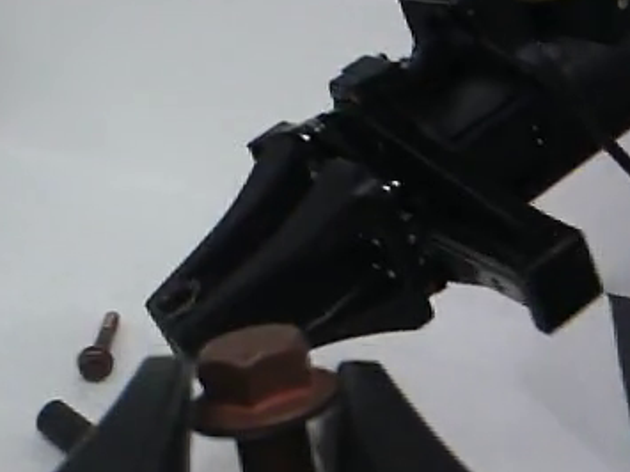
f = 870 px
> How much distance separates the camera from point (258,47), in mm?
688 mm, roughly.
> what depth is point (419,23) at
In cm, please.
Looks like 27.3 cm.
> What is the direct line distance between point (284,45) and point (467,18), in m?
~0.442 m
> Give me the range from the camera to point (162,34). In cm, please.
Depth: 70.0 cm.
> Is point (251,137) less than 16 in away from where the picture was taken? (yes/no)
no
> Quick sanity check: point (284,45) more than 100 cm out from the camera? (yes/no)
no
